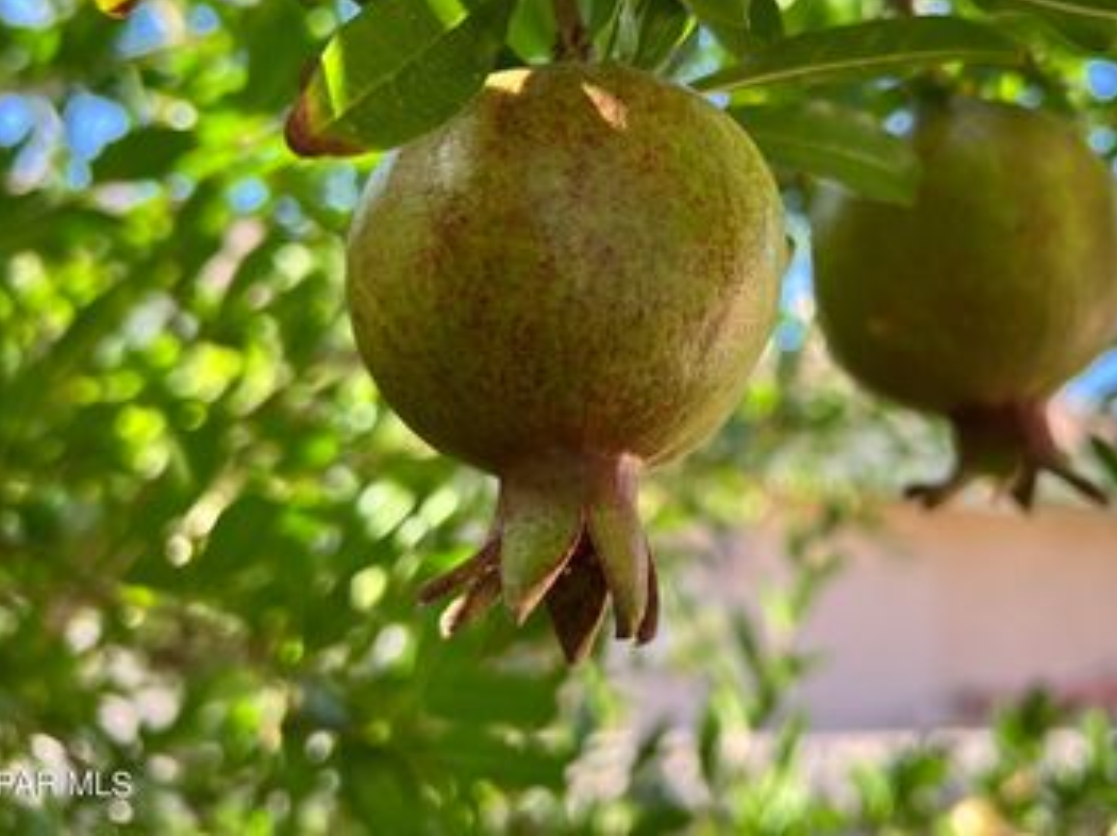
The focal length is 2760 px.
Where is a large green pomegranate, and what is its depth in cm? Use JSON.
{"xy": [566, 317], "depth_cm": 40.8}
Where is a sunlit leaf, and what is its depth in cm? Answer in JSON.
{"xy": [866, 52], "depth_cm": 47.6}
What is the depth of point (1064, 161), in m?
0.564
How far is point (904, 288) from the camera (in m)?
0.554
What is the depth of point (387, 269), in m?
0.421
